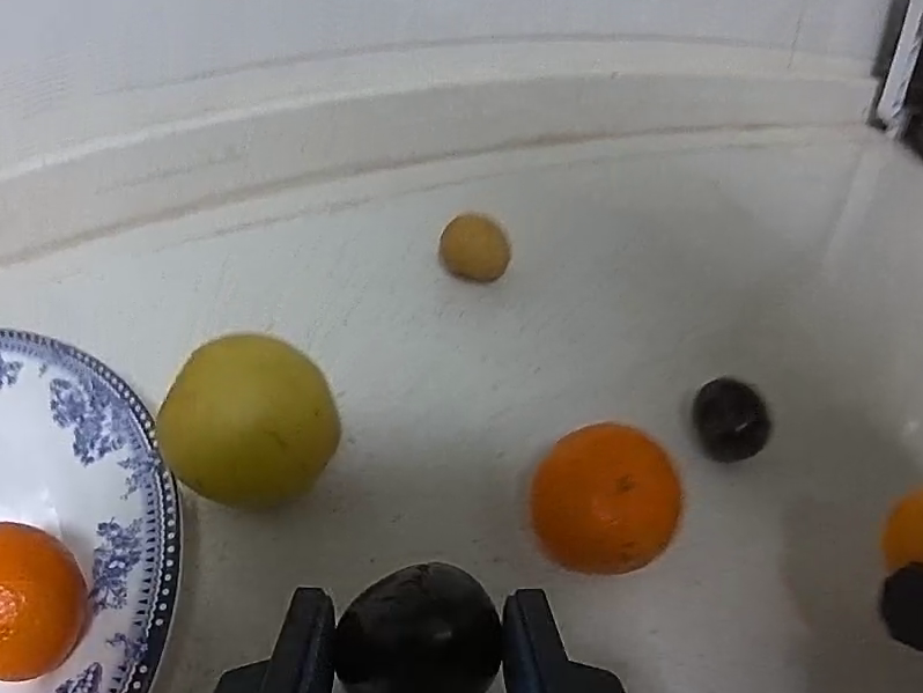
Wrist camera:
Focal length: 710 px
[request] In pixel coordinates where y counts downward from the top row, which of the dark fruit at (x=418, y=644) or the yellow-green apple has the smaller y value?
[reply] the yellow-green apple
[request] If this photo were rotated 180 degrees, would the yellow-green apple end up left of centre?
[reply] no
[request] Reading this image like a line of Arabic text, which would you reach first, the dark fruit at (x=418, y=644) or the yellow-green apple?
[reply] the dark fruit
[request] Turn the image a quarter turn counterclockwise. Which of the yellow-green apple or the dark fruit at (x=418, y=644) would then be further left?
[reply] the yellow-green apple
